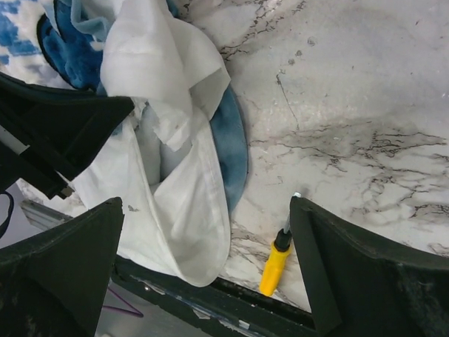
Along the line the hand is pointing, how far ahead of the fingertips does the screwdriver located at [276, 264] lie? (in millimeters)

That'd be 28 millimeters.

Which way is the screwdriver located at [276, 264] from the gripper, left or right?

From what I can see, right.

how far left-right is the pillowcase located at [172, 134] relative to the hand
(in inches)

1.2 inches to the left, roughly.

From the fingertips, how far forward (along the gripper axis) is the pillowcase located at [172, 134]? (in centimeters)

That'd be 8.7 centimeters.

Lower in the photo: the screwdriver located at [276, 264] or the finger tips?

In the photo, the screwdriver located at [276, 264] appears lower than the finger tips.

